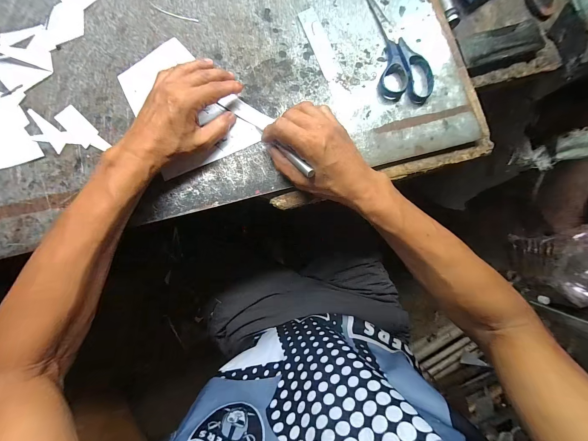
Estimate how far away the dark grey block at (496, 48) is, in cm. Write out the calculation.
Edges: (463, 58), (542, 35)
Real span ≈ 12.9 cm
Apparent span = √((542 − 463)² + (58 − 35)²) = 82 px
Focal length ≈ 250 px
Distance from the camera = focal length × real span / apparent span = 250 × 12.9 / 82 = 39.3 cm
